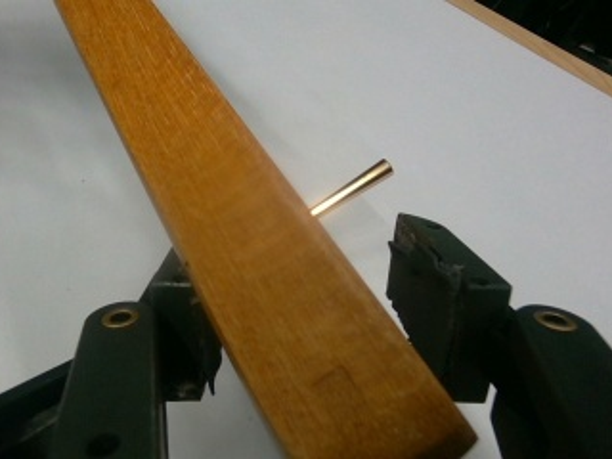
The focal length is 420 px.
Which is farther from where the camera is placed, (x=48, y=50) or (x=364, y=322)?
(x=48, y=50)

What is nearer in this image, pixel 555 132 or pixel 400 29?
pixel 555 132

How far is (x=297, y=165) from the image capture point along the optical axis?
228mm

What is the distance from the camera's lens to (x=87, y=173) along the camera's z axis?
19.7 cm

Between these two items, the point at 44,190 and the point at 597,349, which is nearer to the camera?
the point at 597,349

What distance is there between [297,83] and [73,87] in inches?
5.55

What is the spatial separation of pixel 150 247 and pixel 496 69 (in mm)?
305

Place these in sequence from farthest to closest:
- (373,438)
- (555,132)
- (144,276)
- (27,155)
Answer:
(555,132)
(27,155)
(144,276)
(373,438)

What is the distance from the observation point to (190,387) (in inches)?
3.00

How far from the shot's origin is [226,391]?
147 millimetres

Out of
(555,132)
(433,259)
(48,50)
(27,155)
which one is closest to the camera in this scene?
(433,259)

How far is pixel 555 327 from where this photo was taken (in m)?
0.070

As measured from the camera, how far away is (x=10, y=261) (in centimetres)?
16.0

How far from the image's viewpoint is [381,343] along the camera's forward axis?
0.065 m

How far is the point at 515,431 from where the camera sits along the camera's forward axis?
68 mm

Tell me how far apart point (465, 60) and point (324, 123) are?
0.528ft

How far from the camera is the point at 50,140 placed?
0.678 ft

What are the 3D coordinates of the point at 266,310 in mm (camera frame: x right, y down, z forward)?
(-6, 13, 67)

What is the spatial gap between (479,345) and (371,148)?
18.5 cm

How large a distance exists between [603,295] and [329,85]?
0.643 feet

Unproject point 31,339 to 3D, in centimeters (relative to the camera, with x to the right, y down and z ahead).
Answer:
(-10.0, 4.0, 14.3)

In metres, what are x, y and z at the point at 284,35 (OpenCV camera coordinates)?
(-0.017, -0.150, 0.320)

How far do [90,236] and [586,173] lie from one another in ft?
0.940
